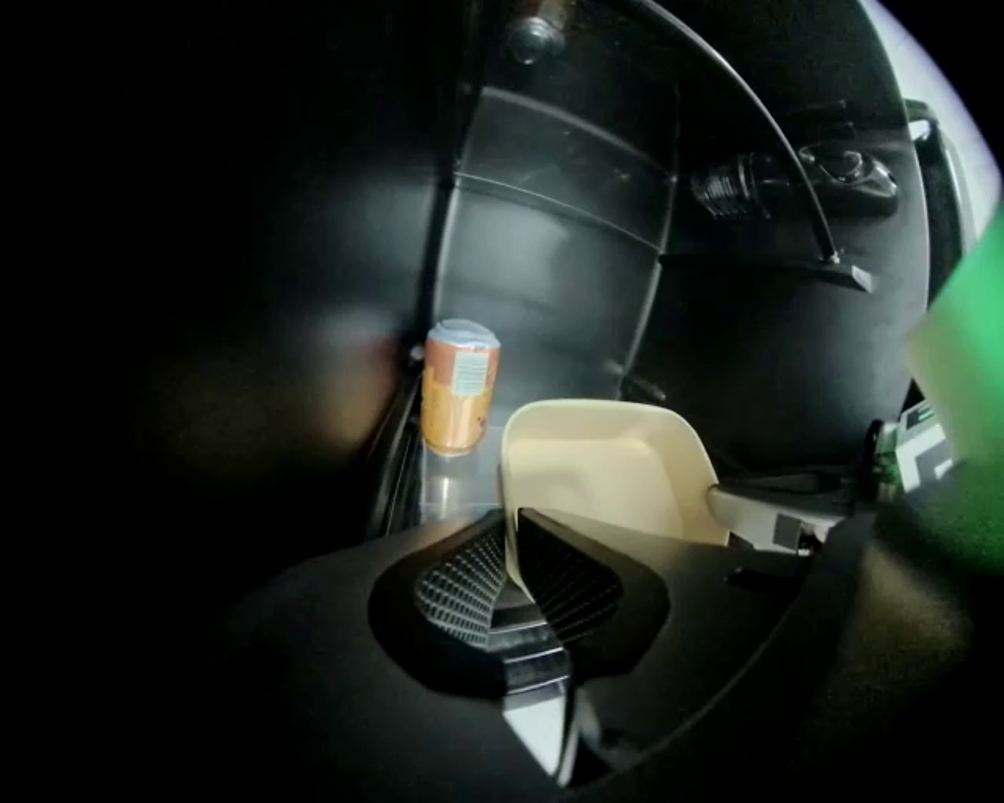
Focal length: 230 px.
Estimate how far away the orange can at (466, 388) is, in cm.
18.7
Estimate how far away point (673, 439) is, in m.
0.16
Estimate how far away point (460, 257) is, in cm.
22.6
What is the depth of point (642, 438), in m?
0.17
